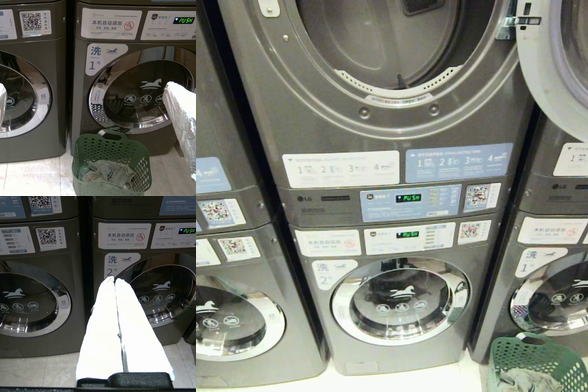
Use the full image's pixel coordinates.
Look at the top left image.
Distance (the green laundry basket located at (x=111, y=147), the surface at (x=182, y=175)): 560 mm
measured distance the surface at (x=142, y=186) to the surface at (x=0, y=61): 911 mm
the surface at (x=182, y=175) range from camera: 1419 mm
nearest pick (the green laundry basket located at (x=111, y=147), the surface at (x=173, y=170)): the green laundry basket located at (x=111, y=147)
distance camera to the surface at (x=1, y=44): 687 mm
foreground pick, the surface at (x=0, y=61) vs the surface at (x=33, y=136): the surface at (x=0, y=61)
farther of the surface at (x=142, y=186) and the surface at (x=29, y=162): the surface at (x=29, y=162)
